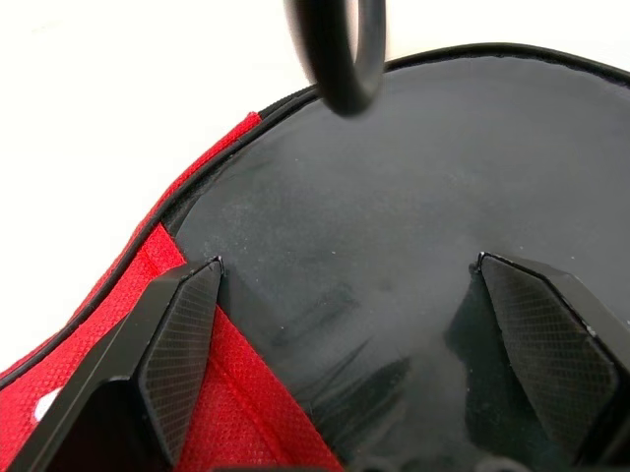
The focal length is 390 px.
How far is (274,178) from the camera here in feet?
0.388

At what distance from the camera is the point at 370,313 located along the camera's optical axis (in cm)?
10.0

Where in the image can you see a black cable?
(335, 50)

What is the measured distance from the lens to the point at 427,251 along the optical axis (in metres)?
0.107

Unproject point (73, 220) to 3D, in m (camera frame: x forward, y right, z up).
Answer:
(0.132, -0.081, 0.005)

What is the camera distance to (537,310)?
0.076m

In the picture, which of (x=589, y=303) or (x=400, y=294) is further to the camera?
(x=400, y=294)

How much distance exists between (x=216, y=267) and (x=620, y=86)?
0.148 meters

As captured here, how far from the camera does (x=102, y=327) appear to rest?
94 mm

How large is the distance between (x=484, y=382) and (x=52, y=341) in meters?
0.107

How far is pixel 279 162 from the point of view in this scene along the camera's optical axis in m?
0.120

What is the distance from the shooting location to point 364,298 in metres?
0.102

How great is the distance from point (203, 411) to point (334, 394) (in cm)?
3.0

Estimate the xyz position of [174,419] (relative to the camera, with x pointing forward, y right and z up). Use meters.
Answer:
(0.068, -0.024, -0.033)

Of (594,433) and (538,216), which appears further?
(538,216)

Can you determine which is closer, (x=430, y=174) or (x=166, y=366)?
(x=166, y=366)

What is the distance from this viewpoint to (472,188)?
116mm

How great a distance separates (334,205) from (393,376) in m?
0.050
